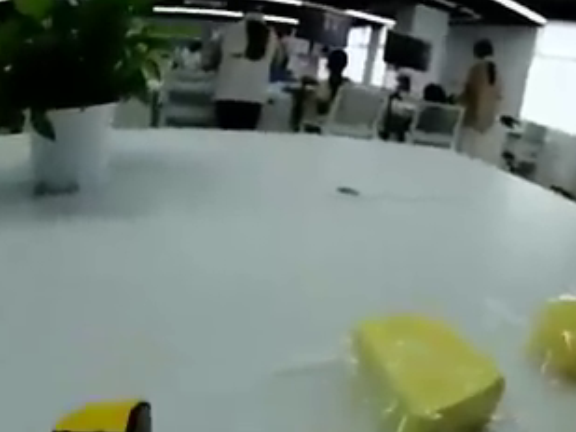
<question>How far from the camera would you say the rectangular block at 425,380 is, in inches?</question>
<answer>7.8</answer>
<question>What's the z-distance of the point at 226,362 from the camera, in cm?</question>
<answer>26.2</answer>
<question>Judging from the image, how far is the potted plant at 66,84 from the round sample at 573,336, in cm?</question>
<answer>66.2</answer>
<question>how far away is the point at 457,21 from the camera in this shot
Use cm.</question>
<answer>582.4</answer>
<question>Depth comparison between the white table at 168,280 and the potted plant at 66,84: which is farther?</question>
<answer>potted plant</answer>
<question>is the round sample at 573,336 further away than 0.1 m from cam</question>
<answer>yes</answer>
